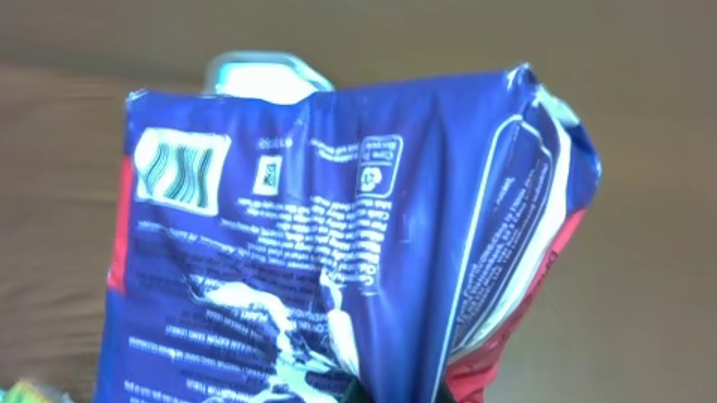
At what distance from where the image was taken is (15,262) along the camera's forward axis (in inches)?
17.70

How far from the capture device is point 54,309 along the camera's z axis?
42.3 centimetres

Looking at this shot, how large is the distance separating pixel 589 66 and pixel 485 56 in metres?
0.10

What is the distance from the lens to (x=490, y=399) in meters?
0.36

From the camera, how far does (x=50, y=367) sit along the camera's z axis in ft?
1.30

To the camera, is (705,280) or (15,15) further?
(15,15)

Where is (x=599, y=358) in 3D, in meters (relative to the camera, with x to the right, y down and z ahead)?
(0.196, 0.128, 0.375)

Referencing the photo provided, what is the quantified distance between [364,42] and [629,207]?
0.31 metres

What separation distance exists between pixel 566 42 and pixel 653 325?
269mm

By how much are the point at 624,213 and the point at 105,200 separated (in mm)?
499

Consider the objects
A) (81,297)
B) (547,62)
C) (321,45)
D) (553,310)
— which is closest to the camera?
(553,310)

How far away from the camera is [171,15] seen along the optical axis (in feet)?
1.67

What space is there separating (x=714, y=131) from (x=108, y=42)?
66.9 cm

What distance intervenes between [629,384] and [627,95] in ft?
0.96

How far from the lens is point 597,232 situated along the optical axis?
0.44 metres

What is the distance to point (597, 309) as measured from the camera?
398mm

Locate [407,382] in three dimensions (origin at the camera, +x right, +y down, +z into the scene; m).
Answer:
(0.008, 0.030, 0.080)

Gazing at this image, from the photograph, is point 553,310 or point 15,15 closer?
point 553,310

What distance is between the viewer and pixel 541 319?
0.40 meters

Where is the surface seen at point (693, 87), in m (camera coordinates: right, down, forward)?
(0.340, -0.116, 0.467)

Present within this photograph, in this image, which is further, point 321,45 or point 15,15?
point 15,15

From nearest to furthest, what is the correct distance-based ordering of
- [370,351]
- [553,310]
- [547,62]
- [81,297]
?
[370,351] → [553,310] → [81,297] → [547,62]

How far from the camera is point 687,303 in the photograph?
0.40 m
